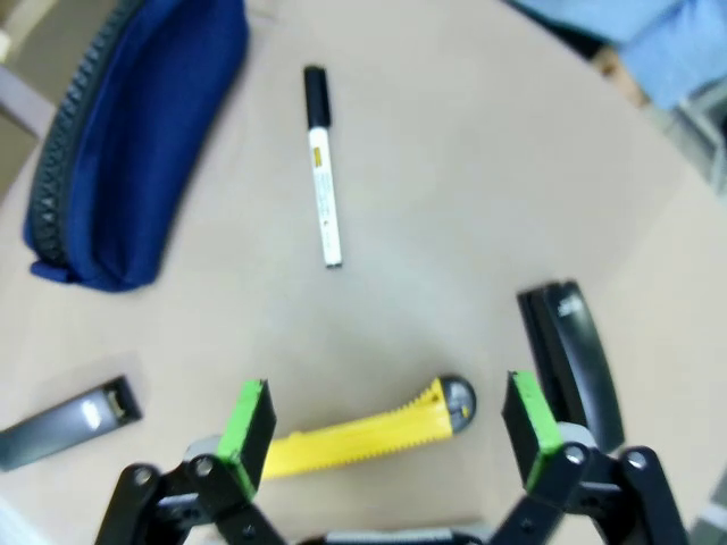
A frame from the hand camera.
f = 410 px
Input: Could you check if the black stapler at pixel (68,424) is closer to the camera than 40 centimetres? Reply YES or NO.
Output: YES
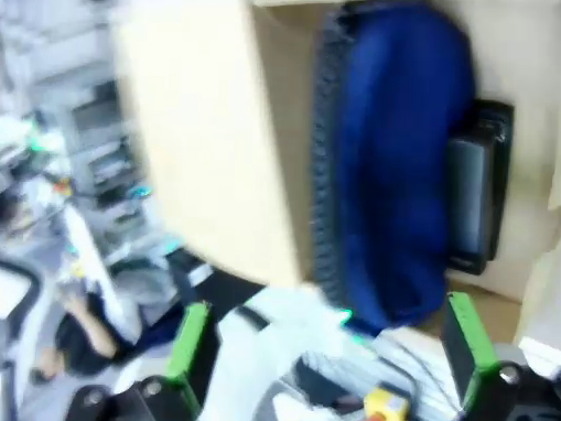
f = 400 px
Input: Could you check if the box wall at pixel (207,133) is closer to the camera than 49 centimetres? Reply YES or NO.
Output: YES
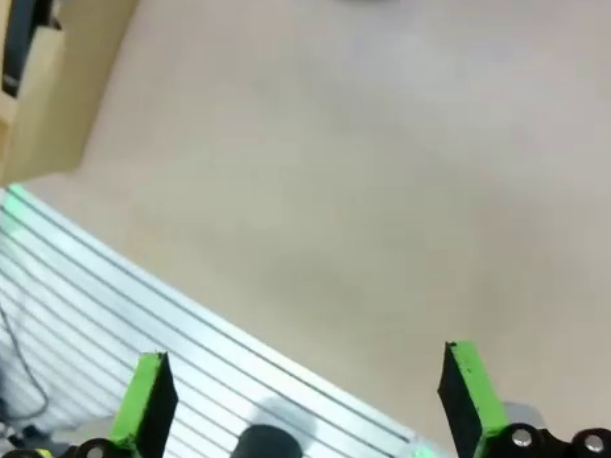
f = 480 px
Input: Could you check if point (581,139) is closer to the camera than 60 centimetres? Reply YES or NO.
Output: YES
